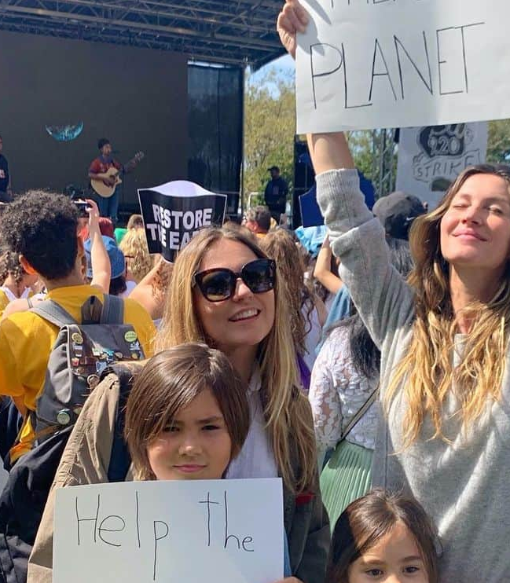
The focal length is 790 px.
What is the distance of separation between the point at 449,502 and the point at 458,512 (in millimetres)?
32

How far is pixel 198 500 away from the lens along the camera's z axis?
1.52 m

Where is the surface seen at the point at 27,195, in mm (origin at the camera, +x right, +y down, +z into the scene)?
(-887, -375, 3144)

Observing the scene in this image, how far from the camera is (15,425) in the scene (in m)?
3.72

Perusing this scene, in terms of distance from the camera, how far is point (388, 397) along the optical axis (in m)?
1.69

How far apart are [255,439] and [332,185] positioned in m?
0.59

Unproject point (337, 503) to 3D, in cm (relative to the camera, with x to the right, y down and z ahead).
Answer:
(27, 70, 258)

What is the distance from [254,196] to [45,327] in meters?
33.0

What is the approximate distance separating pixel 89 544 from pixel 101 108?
19904 mm

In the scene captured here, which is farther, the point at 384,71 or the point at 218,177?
the point at 218,177

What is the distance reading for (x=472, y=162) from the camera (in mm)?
6932

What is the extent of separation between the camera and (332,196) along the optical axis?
1747 millimetres

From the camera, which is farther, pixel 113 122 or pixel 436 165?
pixel 113 122

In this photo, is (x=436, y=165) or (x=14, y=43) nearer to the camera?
(x=436, y=165)

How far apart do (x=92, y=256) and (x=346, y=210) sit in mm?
2061

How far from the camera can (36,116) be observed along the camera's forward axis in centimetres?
1972

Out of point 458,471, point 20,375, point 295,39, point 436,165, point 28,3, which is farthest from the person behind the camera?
point 28,3

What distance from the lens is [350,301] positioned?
10.4ft

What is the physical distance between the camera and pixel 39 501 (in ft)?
6.01

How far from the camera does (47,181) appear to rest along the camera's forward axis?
781 inches

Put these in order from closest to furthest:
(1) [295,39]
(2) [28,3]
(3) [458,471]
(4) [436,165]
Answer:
(3) [458,471]
(1) [295,39]
(4) [436,165]
(2) [28,3]

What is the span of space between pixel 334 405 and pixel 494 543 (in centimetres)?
101

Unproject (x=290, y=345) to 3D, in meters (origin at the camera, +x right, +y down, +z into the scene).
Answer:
(0.09, 0.13, 1.90)
